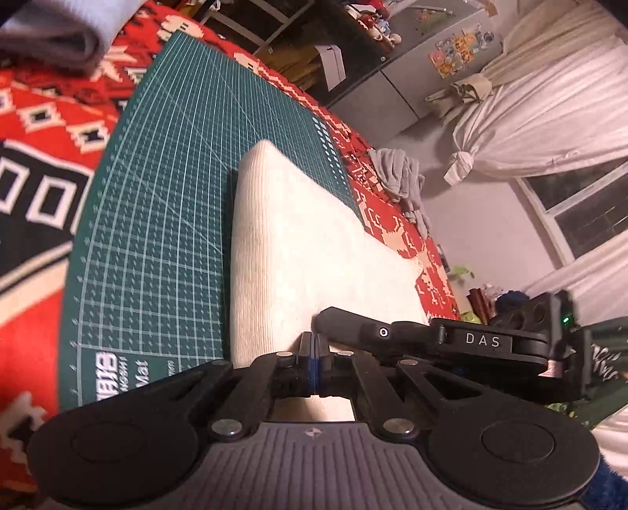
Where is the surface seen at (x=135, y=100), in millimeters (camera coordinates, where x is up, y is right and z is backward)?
(132, -136, -162)

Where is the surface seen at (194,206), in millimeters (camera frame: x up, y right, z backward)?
(43, -77, -173)

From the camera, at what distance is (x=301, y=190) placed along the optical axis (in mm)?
208

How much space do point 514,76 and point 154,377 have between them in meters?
2.06

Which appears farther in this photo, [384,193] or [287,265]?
[384,193]

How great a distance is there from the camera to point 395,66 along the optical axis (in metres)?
1.29

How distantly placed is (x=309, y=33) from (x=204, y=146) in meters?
1.67

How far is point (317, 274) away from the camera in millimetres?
187

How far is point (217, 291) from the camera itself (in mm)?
161

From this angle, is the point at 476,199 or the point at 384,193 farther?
the point at 476,199

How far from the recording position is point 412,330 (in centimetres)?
15.6

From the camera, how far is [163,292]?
5.29 inches

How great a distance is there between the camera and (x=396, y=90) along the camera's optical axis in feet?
4.73

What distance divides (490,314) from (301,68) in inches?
60.07

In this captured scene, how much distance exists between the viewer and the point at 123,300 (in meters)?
0.12

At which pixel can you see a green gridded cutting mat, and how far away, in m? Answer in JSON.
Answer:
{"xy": [165, 204], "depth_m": 0.156}

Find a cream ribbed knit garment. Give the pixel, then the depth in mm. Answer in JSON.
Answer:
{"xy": [309, 251], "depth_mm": 189}

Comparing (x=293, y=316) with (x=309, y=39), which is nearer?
(x=293, y=316)

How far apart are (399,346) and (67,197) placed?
0.659 feet
